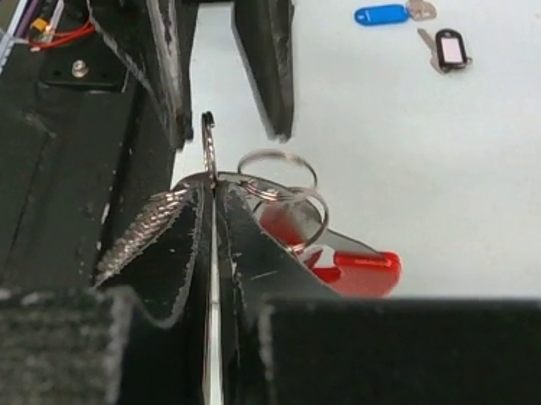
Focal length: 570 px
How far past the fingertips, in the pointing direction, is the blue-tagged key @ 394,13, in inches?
12.2
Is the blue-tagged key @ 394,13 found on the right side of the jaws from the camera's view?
yes
